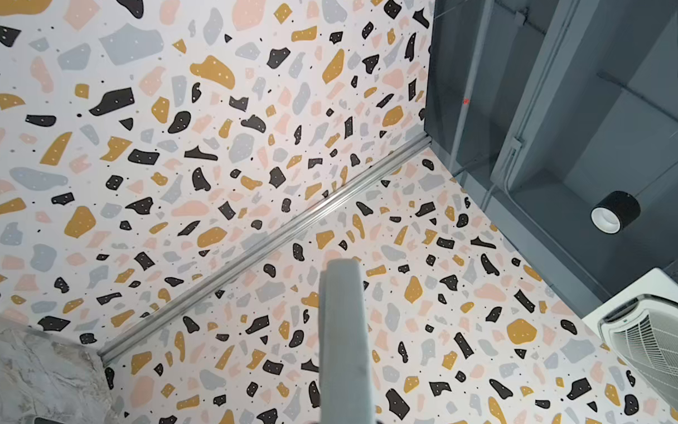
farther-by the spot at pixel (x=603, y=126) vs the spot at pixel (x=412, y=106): 70 in
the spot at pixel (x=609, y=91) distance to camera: 101 in
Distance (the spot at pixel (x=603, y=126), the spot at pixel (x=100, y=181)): 125 in
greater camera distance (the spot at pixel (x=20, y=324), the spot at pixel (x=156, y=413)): the spot at pixel (x=156, y=413)
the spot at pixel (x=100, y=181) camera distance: 23 in
